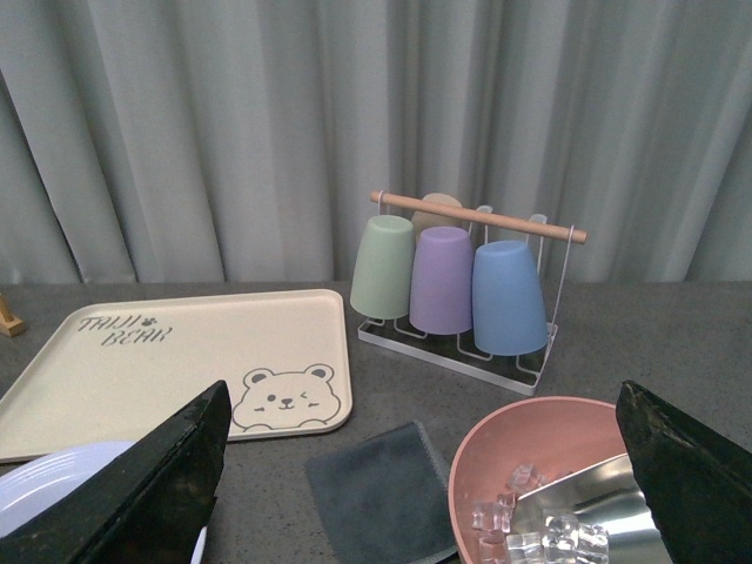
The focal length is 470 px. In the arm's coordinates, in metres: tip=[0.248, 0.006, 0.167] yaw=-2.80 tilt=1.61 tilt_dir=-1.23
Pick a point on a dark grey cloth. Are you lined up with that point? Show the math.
Dark grey cloth: pixel (383, 492)
Going straight down, the gripper lands: below the picture
Offset right in the picture ~ -0.011 m
Offset up in the picture ~ 0.200 m
Picture right, in the arm's axes = (cos(yaw), sin(yaw)) = (cos(-2.80), sin(-2.80)) = (-0.942, -0.335)
Picture up, in the arm's axes = (-sin(yaw), cos(yaw)) = (0.335, -0.942)
Move = offset right * picture right + offset up * picture up = -0.011 * (-0.942, -0.335) + 0.200 * (0.335, -0.942) = (0.077, -0.185) m
Goal = tip + move = (0.248, 0.006) + (0.077, -0.185) = (0.325, -0.179) m
Length of the move = sqrt(0.077**2 + (-0.185)**2) = 0.200 m
Lined up (within 0.02 m)? 0.200 >= 0.02, so no
